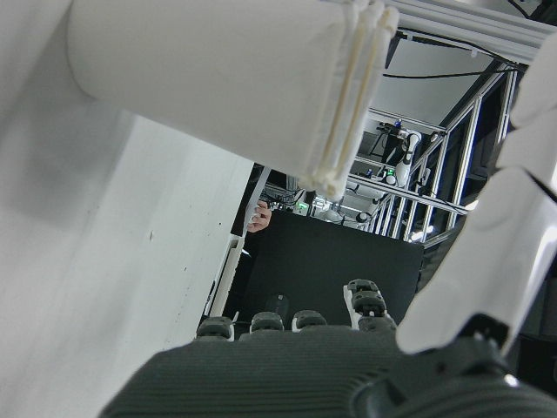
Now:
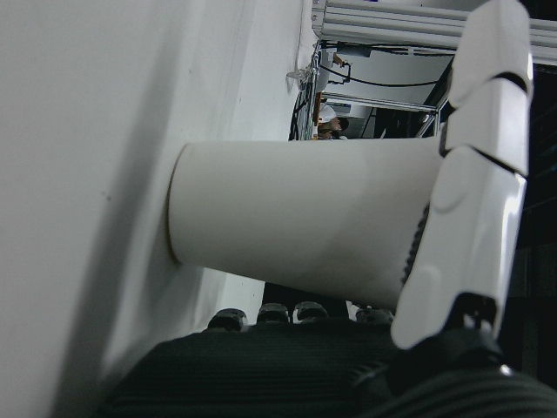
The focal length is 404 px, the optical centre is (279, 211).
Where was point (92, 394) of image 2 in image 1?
out of view
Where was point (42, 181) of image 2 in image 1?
out of view
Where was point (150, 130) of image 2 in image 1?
out of view
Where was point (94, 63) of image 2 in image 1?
out of view
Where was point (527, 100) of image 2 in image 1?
out of view
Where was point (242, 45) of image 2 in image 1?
out of view
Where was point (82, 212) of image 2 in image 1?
out of view
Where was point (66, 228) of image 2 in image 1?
out of view
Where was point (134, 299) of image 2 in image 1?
[12, 81]
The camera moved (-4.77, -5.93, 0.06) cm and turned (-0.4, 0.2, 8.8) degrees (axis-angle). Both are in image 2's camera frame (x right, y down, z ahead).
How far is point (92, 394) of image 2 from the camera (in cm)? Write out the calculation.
Match in image 1: out of view, so can't triangulate
Estimated depth ≈ 11.3 cm
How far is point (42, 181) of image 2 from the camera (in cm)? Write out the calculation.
Match in image 1: out of view, so can't triangulate
Estimated depth ≈ 8.0 cm
